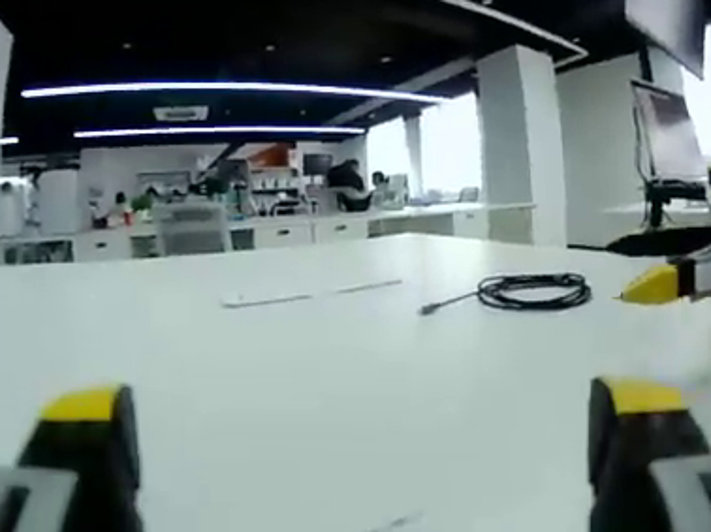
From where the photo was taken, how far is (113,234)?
6.833 ft

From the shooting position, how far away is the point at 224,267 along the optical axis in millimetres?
878

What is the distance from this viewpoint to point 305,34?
367.7 centimetres

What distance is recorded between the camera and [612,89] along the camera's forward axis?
401.4cm

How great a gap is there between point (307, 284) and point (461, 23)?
4.10 meters

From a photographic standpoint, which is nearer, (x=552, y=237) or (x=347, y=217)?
(x=347, y=217)

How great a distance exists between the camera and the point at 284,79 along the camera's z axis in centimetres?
485.3

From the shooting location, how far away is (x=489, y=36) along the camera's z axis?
387.9 cm

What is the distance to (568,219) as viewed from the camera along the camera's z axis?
198.49 inches

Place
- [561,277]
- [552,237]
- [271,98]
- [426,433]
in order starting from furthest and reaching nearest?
[271,98] > [552,237] > [561,277] > [426,433]

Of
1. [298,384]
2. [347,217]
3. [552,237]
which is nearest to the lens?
[298,384]

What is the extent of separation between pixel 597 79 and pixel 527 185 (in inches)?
79.87

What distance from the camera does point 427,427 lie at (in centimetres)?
23.7

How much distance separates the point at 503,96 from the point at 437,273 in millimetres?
4301

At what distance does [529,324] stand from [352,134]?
5944mm

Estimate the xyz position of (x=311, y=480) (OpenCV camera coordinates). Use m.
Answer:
(-0.023, 0.116, 0.191)

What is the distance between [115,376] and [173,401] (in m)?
0.08

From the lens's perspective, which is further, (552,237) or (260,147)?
(260,147)

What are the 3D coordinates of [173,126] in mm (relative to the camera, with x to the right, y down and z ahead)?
(-2729, -1992, 5204)

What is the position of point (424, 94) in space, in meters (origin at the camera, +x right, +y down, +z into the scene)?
(1.043, -2.549, 5.502)

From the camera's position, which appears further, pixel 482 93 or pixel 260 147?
pixel 260 147

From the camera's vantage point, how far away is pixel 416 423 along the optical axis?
244mm

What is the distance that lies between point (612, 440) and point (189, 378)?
0.32 meters
